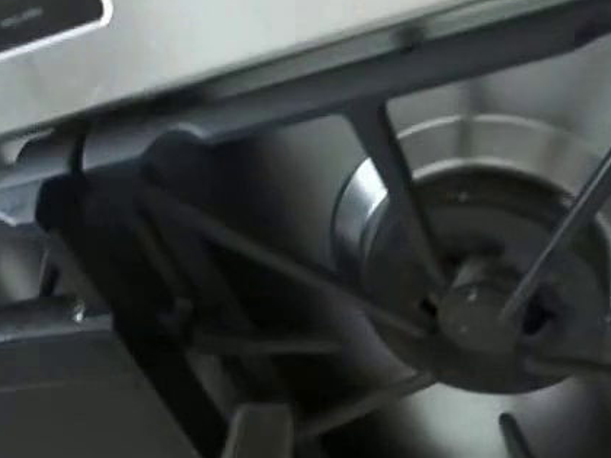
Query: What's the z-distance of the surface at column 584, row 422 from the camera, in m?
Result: 0.530 m or so.
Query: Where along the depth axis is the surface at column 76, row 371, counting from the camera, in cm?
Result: 49.6 cm from the camera.
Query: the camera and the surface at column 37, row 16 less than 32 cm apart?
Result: no
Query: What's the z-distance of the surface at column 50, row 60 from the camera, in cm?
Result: It's 46.3 cm away.
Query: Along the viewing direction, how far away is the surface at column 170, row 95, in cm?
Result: Somewhere near 46.1 cm.
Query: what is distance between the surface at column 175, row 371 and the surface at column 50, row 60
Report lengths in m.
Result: ~0.147 m
